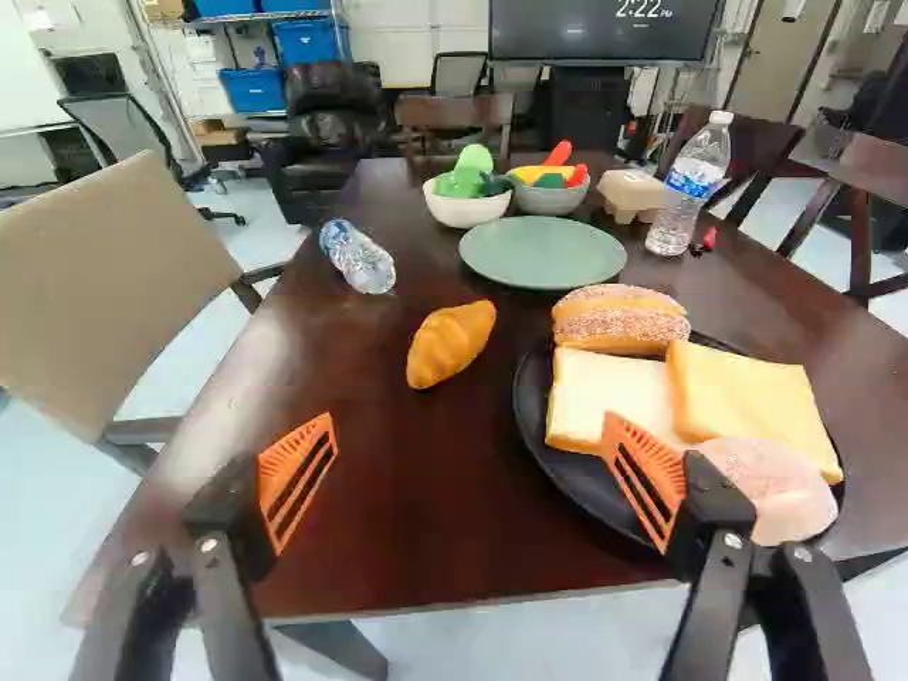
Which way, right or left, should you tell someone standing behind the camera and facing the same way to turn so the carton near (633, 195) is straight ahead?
right
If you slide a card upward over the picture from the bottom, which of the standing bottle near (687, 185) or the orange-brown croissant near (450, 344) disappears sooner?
the orange-brown croissant
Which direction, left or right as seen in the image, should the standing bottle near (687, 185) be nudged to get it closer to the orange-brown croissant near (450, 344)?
left
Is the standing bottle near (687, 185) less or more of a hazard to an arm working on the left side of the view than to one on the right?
less
